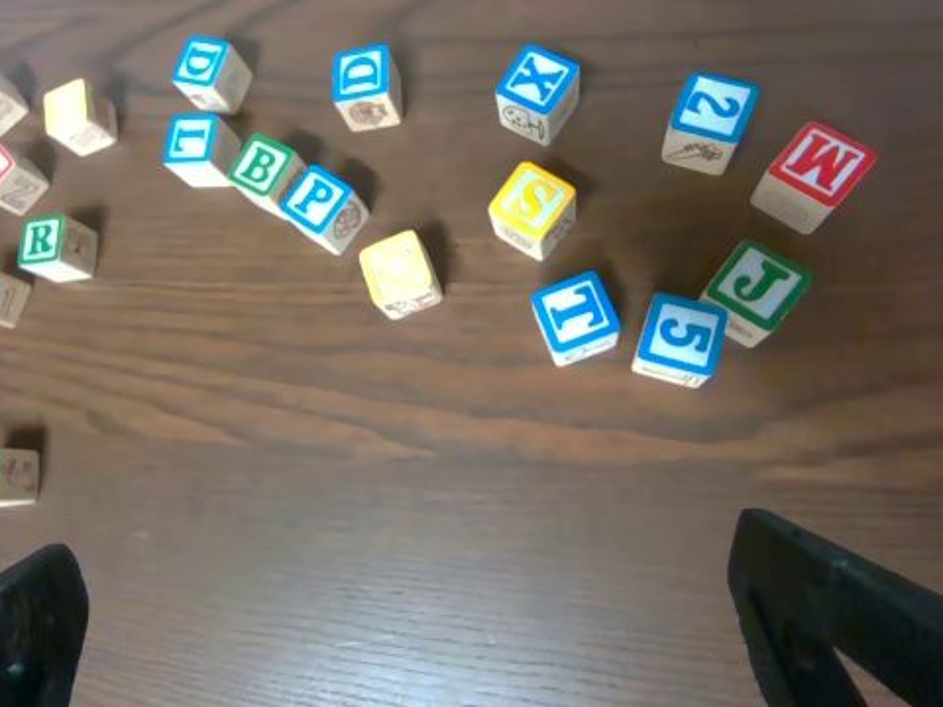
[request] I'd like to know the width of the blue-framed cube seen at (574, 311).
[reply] Approximately 3.1 centimetres.
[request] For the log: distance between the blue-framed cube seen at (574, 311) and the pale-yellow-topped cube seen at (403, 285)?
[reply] Close to 7.9 centimetres.
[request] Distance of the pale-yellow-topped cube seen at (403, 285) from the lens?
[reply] The pale-yellow-topped cube seen at (403, 285) sits about 30.2 centimetres away.
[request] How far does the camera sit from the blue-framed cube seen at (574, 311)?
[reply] 27.6 centimetres from the camera.
